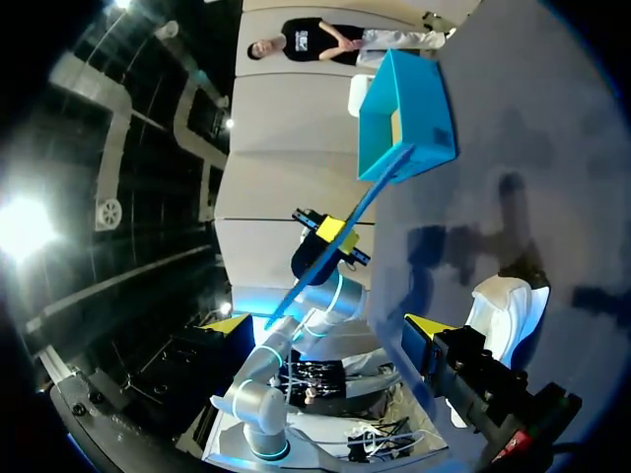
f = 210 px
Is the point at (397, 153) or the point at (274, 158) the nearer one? the point at (397, 153)
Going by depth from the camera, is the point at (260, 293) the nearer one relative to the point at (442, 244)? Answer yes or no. no
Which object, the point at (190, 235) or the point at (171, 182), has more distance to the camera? the point at (190, 235)
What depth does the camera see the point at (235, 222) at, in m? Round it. 1.6 m
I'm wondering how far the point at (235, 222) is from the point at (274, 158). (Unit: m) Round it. 0.7 m
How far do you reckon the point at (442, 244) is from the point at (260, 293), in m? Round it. 1.9 m
